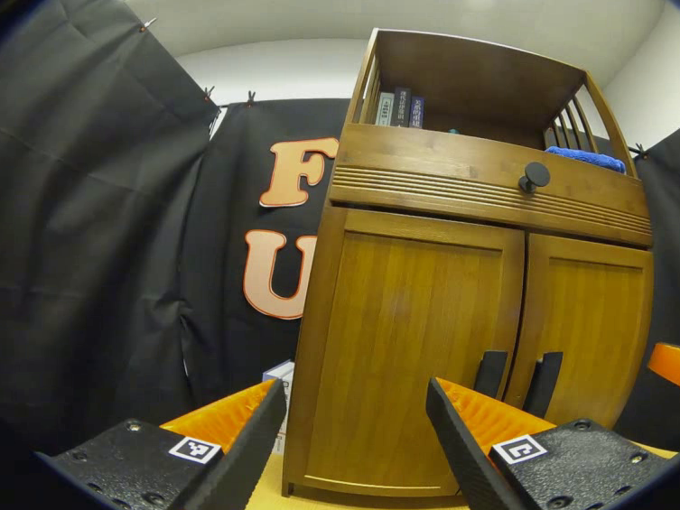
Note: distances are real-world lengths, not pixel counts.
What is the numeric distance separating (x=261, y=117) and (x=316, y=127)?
11.77 inches

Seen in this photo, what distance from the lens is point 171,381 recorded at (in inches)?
34.28

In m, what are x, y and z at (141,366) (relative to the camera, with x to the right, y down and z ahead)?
(-0.721, 0.462, 0.788)

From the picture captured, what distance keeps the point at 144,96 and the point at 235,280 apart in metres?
0.866

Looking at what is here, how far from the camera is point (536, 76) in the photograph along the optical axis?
0.513 meters

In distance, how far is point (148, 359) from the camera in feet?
2.693

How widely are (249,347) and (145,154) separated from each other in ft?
3.023

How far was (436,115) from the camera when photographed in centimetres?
82.4

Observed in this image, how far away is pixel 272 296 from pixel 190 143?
0.781m

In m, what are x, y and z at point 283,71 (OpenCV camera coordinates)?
(-0.412, -1.393, 1.559)

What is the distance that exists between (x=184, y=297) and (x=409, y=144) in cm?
100.7

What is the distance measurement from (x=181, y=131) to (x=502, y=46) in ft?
3.761

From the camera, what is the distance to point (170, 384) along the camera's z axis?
865mm

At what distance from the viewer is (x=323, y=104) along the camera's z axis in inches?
46.07

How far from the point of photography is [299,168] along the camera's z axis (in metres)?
1.120

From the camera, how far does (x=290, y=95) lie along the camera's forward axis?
1260 millimetres

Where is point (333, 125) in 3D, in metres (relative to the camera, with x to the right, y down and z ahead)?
(-0.035, -0.640, 1.141)

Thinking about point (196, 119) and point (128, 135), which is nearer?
point (128, 135)

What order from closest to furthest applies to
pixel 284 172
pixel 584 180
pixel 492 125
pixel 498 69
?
pixel 584 180
pixel 498 69
pixel 492 125
pixel 284 172

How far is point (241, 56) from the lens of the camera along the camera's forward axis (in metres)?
1.651

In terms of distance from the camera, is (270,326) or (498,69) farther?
(270,326)

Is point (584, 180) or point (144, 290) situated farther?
point (144, 290)

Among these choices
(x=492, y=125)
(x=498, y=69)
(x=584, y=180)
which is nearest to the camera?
(x=584, y=180)
